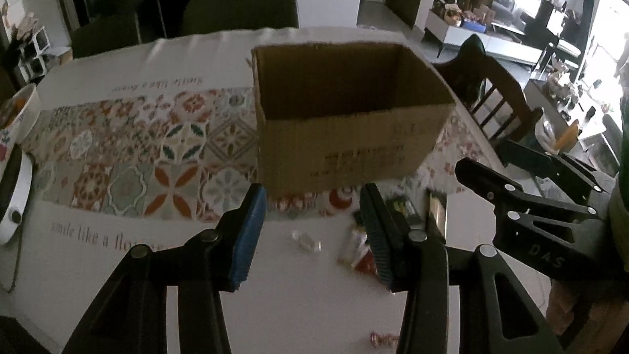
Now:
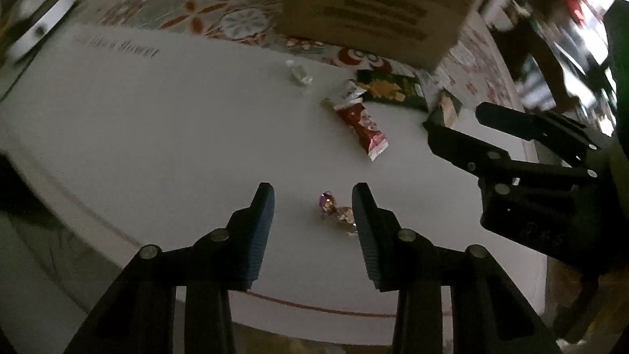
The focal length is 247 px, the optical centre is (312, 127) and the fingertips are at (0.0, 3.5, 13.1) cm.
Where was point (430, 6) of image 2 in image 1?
[408, 139]
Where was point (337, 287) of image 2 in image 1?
out of view
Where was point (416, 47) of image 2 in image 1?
[398, 167]
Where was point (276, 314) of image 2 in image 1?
out of view
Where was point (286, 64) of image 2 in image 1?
[292, 237]
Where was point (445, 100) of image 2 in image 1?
[432, 203]
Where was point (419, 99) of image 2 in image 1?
[413, 217]
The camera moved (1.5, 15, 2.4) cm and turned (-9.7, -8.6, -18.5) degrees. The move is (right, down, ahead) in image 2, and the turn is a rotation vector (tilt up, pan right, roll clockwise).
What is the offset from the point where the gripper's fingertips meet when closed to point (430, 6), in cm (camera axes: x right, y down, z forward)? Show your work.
In image 1: (408, 139)
Lens distortion: too large to triangulate
Depth by eye ≈ 23.7 cm
Right of the camera ≈ 13.6 cm
Down from the camera ≈ -13.9 cm
From the fingertips = (right, down, depth) − fingertips = (13.6, -13.9, 23.7) − (0.0, 3.5, 13.1) = (13.6, -17.4, 10.6) cm
Between the fingers? no
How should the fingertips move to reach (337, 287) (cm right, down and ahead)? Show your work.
In image 1: out of view, so can't triangulate
Depth by eye ≈ 16.8 cm
Right of the camera ≈ 2.0 cm
Down from the camera ≈ 13.0 cm
From the fingertips = (right, down, depth) − fingertips = (2.0, 13.0, 16.8) − (0.0, 3.5, 13.1) = (2.0, 9.5, 3.7) cm
Between the fingers? no
